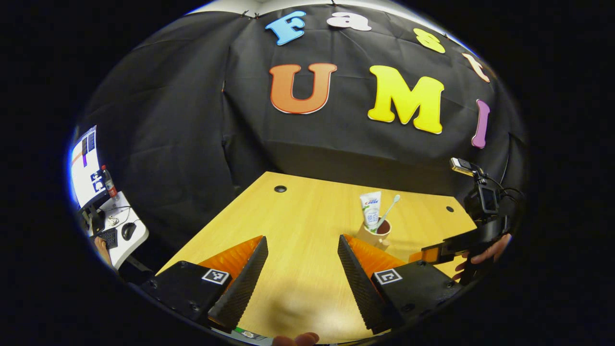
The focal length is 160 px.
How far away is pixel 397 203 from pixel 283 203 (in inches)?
17.04

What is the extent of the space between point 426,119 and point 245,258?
73.8 centimetres

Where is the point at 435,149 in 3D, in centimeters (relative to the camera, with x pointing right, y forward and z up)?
(55.8, 47.6, 12.5)

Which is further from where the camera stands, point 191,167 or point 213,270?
point 191,167

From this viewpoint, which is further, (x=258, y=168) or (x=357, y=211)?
(x=258, y=168)

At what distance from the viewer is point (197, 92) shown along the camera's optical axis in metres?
0.445

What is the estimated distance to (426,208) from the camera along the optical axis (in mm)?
469

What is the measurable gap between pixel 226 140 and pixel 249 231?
0.540 m

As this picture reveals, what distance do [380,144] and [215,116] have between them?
0.755 metres

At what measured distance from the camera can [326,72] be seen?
510mm

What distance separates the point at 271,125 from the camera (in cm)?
63.7

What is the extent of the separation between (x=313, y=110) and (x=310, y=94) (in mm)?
85

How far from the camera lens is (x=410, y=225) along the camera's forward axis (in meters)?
0.395

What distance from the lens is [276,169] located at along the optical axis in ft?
2.316

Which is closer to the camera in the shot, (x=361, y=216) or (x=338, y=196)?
(x=361, y=216)

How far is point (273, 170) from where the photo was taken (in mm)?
722

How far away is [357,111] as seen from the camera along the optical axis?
54.6 cm

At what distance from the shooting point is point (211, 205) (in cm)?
69.3

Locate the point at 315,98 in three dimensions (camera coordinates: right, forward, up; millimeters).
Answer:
(38, 570, 366)

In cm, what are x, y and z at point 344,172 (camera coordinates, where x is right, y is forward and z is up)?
(15.7, 62.6, 1.1)

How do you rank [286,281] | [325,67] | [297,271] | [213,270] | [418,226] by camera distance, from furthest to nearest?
[325,67] > [418,226] > [297,271] > [286,281] > [213,270]

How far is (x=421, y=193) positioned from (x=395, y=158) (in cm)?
25.9

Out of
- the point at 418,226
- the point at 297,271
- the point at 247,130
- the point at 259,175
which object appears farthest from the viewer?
the point at 259,175
